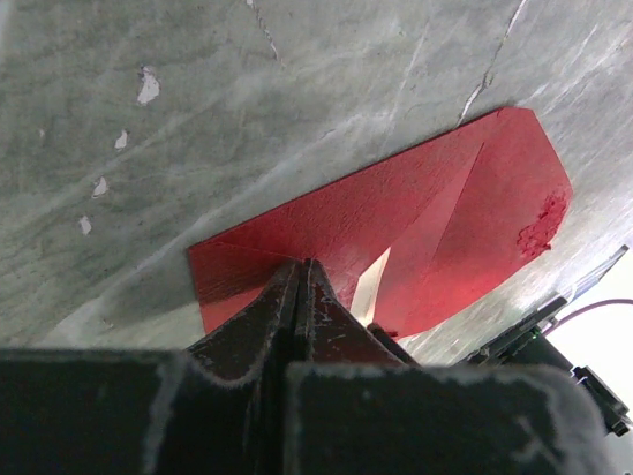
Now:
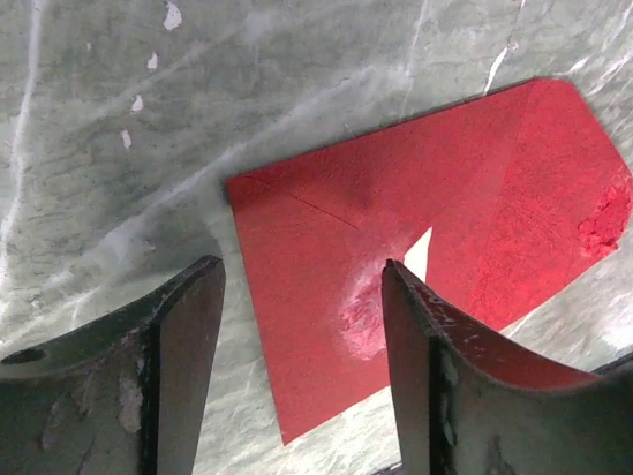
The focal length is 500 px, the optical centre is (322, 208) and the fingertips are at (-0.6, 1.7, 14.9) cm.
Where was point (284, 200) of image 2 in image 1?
[248, 255]
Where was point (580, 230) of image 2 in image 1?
[520, 236]
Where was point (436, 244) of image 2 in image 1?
[390, 264]
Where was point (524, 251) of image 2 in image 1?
[468, 258]
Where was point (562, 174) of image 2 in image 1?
[509, 189]
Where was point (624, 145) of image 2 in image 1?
[561, 153]
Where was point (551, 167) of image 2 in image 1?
[501, 184]
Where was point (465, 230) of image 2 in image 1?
[418, 247]
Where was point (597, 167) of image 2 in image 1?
[541, 179]
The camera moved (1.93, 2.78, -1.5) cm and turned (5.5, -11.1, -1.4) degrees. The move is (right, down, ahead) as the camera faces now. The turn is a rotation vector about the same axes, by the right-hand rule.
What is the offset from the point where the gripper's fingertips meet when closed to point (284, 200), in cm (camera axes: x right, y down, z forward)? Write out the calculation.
In image 1: (248, 255)
Lens distortion: small
With the camera's turn undone = (248, 255) rotated by (-5.5, 11.1, 1.4) degrees = (343, 303)
Parallax in y = 303 − 200 = 103 px
Pixels from centre = 303 − 208 = 95 px
Depth = (focal length × move down − pixels from centre × move ahead) / parallax = (500 × 2.78 − 95 × (-1.5)) / 103 = (1390 − (-142.5)) / 103 = 1532.5 / 103 = 14.9 cm
Right of the camera = (x − centre x) × depth / focal length = (284 − 322) × 14.9 / 500 = -1.1 cm
Down from the camera = (y − centre y) × depth / focal length = (200 − 208) × 14.9 / 500 = -0.2 cm
From the fingertips = (right, down, depth) − fingertips = (-1.1, -0.2, 14.9) − (-0.6, 1.7, 14.9) = (-0.5, -1.9, 0.0) cm
If I closed now, would that point be between the fingertips? no
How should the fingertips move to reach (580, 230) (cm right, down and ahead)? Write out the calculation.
In image 1: (520, 236)
Lens distortion: small
With the camera's turn undone = (520, 236) rotated by (-5.5, 11.1, 1.4) degrees = (645, 297)
Parallax in y = 297 − 230 = 67 px
Pixels from centre = 297 − 208 = 89 px
Depth = (focal length × move down − pixels from centre × move ahead) / parallax = (500 × 2.78 − 89 × (-1.5)) / 67 = (1390 − (-133.5)) / 67 = 1523.5 / 67 = 22.7 cm
Right of the camera = (x − centre x) × depth / focal length = (580 − 322) × 22.7 / 500 = 11.7 cm
Down from the camera = (y − centre y) × depth / focal length = (230 − 208) × 22.7 / 500 = 1.0 cm
From the fingertips = (right, down, depth) − fingertips = (11.7, 1.0, 22.7) − (-0.6, 1.7, 14.9) = (12.3, -0.7, 7.8) cm
If I closed now, would that point be between the fingertips? no
